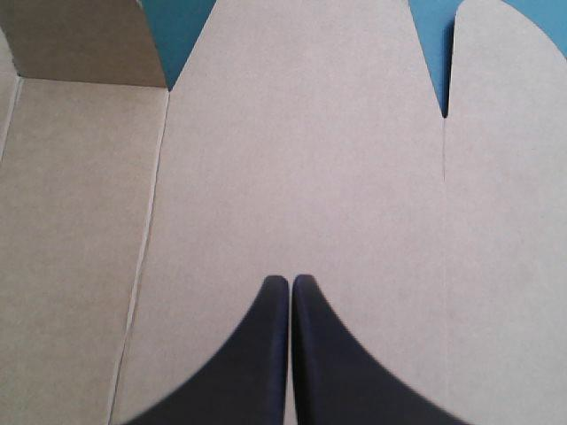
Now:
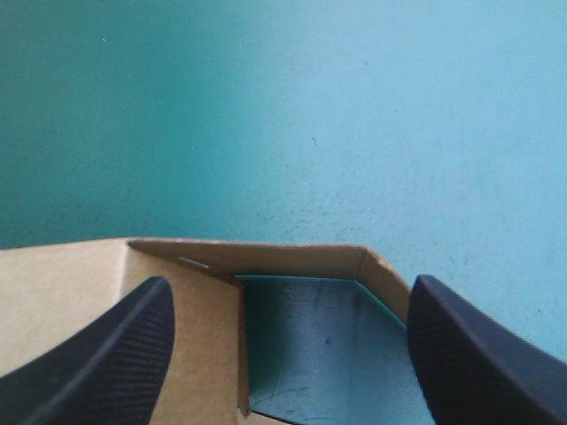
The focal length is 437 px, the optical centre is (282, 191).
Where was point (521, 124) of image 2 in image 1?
out of view
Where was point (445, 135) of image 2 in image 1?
out of view
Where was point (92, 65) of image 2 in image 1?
out of view
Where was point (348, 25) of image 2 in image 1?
out of view
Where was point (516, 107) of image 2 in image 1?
out of view
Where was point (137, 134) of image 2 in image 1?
out of view
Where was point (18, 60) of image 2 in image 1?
out of view
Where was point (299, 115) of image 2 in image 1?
out of view
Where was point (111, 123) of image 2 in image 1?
out of view
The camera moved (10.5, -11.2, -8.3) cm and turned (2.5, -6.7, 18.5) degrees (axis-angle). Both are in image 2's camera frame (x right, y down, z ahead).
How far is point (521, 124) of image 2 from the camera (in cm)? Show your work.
In image 1: out of view, so can't triangulate
Depth ≈ 36.7 cm
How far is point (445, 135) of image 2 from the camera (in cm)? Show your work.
In image 1: out of view, so can't triangulate
Depth ≈ 37.4 cm
